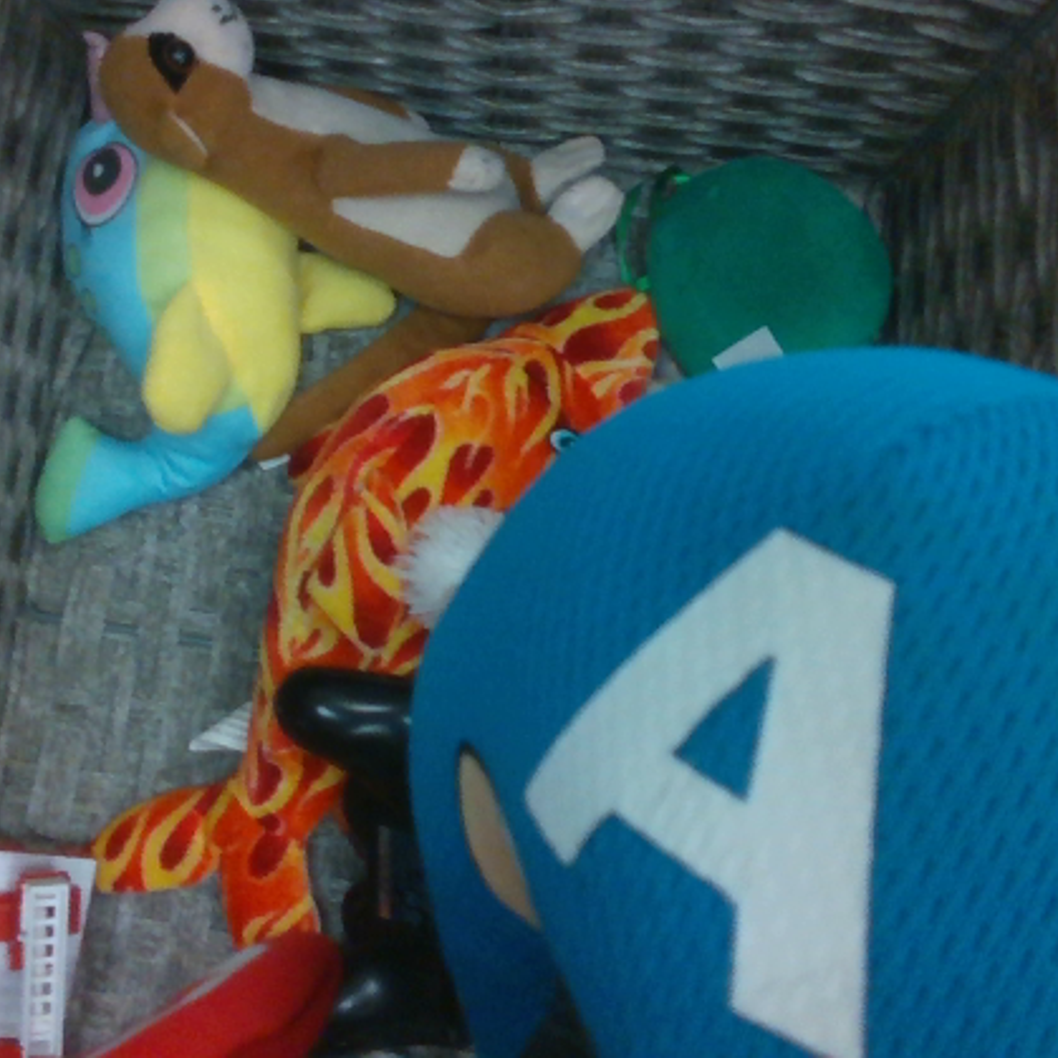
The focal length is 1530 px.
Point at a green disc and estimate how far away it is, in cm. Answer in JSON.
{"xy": [751, 251], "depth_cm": 60.4}
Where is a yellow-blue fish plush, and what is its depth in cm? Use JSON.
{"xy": [188, 326], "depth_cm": 57.2}
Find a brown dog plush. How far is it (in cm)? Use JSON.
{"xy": [324, 165], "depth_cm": 54.5}
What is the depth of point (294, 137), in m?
0.547
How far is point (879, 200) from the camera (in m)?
0.635
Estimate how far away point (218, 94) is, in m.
0.534
